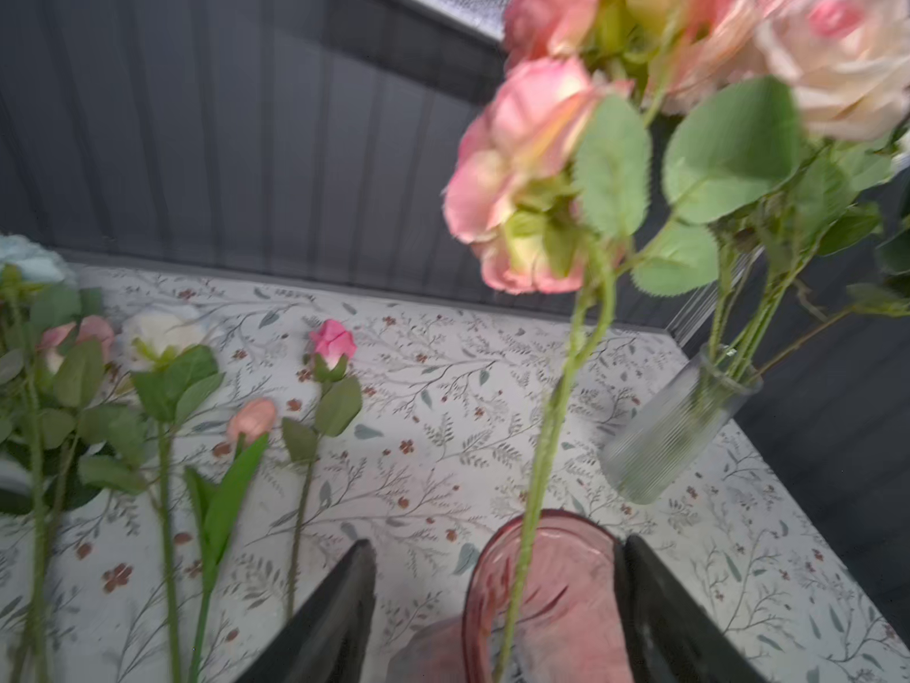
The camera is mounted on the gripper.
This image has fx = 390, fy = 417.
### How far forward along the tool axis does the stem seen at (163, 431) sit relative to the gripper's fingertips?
~21.7 centimetres

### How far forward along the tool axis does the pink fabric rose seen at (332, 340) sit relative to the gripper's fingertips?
~33.0 centimetres

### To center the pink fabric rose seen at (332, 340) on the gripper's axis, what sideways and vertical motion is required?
18.0 centimetres to the left, then 11.1 centimetres down

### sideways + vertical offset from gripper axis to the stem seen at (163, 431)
29.5 centimetres to the left, then 13.8 centimetres down

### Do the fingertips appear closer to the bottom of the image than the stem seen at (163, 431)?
yes

